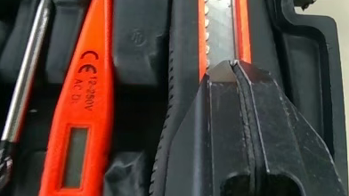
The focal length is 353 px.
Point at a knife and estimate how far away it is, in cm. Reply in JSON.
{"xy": [210, 10], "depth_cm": 11.4}
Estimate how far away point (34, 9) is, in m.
0.122
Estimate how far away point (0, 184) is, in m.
0.101
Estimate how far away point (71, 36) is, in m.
0.117
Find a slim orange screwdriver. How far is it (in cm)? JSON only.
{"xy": [76, 148], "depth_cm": 10.2}
